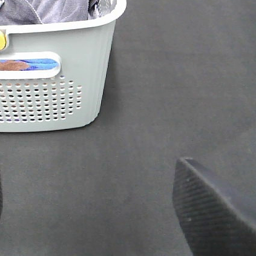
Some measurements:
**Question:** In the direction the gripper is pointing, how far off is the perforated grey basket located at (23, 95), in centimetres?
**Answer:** 25 centimetres.

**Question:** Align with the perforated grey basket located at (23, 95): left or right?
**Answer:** Left.

